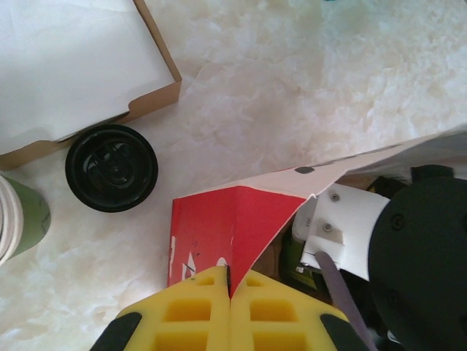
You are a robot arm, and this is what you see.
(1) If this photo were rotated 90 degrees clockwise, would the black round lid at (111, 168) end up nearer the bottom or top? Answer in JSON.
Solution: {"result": "top"}
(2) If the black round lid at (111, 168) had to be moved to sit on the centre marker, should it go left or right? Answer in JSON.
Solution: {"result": "right"}
